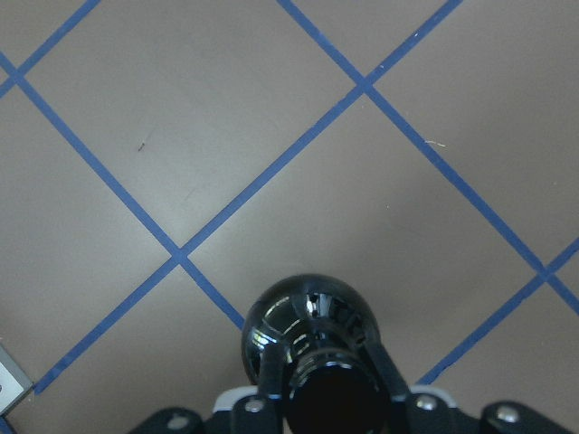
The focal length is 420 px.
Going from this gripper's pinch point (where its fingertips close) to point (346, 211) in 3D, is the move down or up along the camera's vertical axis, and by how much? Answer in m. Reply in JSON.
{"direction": "up", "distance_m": 0.065}

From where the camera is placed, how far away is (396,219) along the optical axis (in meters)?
0.391

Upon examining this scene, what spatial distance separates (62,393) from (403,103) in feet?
1.404

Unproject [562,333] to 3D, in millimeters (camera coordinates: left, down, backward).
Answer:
(-247, 105, -382)

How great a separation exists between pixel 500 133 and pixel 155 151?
1.064ft

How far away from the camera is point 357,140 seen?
39.3 cm

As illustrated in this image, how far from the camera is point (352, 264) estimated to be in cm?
39.3

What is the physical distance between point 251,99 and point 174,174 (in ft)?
0.334

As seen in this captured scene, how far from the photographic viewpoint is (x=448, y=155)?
1.275 ft

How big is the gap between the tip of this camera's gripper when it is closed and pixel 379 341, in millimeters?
78

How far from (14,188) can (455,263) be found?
429 millimetres

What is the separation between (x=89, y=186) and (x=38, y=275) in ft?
0.328

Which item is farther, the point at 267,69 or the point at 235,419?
the point at 267,69

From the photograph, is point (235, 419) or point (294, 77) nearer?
point (235, 419)

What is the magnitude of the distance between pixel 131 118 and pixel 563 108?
1.324 feet

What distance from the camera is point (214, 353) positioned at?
0.399 m

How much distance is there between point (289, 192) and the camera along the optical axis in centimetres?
39.6

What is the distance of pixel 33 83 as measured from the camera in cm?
41.0

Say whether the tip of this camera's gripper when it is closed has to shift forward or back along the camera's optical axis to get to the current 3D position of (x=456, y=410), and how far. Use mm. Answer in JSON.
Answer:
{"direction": "back", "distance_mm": 54}

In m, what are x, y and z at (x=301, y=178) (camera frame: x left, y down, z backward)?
(-0.009, -0.038, -0.395)

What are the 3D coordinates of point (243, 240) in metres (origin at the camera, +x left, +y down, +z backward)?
(0.046, 0.020, -0.398)

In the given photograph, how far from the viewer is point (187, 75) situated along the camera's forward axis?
0.402m

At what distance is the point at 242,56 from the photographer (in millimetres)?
399

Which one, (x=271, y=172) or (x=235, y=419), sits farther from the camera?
(x=271, y=172)

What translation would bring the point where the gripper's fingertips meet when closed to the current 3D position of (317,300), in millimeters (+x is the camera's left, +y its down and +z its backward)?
(-1, -15, -59)
